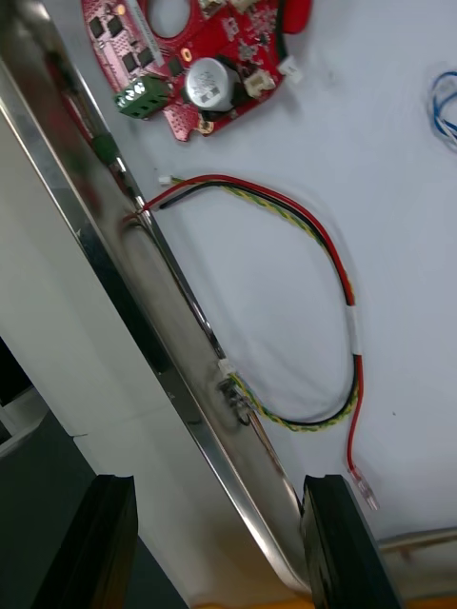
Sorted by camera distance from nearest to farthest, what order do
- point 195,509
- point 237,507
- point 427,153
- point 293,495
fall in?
1. point 427,153
2. point 237,507
3. point 293,495
4. point 195,509

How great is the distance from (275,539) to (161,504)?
0.275 feet

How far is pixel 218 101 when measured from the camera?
0.128 metres

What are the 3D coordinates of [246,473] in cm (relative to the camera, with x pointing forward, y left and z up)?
(17.5, -1.2, -7.9)

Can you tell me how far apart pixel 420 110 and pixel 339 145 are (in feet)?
0.098

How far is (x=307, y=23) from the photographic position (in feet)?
0.438

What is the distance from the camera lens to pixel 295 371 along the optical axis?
0.178 metres

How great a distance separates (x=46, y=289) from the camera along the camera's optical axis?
0.196m

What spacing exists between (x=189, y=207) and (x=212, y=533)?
0.195m

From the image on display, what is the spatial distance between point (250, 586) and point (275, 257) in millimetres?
214

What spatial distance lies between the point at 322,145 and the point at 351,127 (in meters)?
0.012

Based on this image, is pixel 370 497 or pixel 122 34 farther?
pixel 370 497

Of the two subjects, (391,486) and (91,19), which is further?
(391,486)

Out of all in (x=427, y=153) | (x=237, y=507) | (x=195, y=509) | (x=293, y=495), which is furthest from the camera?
(x=195, y=509)

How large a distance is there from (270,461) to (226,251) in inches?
4.29

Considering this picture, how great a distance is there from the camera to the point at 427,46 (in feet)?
0.423

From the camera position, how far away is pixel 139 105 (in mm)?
145

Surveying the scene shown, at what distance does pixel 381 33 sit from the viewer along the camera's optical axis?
0.131 m

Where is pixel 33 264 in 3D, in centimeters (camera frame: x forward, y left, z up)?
(19.3, 9.6, 2.1)

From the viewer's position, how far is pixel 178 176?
0.531ft

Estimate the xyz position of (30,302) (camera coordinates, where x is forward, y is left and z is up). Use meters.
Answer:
(0.201, 0.102, 0.001)

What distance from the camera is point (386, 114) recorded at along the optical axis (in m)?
0.138
